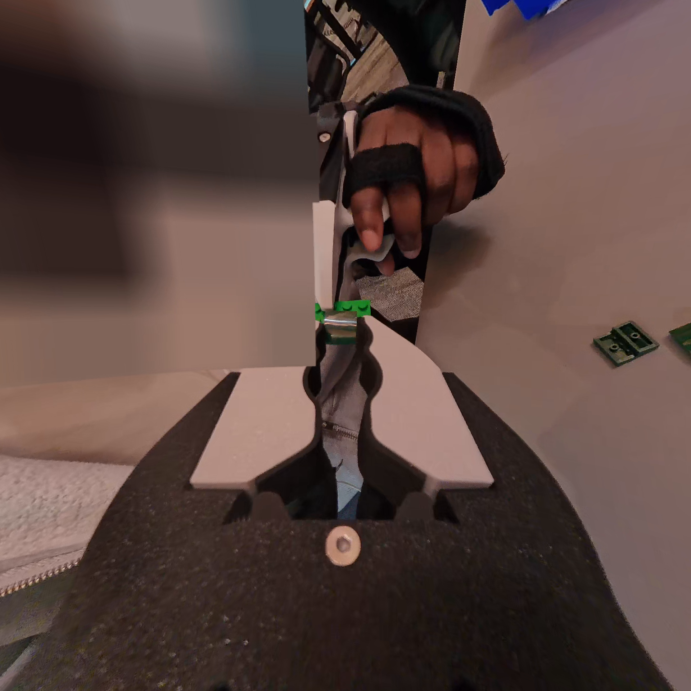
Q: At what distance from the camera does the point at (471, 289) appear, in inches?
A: 8.4 in.
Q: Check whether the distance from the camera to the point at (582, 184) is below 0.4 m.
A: Yes.
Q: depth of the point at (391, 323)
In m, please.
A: 0.453 m.
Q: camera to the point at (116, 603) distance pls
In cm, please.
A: 4.3 cm.
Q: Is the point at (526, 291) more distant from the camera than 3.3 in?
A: Yes.
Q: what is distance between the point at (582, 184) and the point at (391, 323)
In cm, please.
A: 29.1 cm.
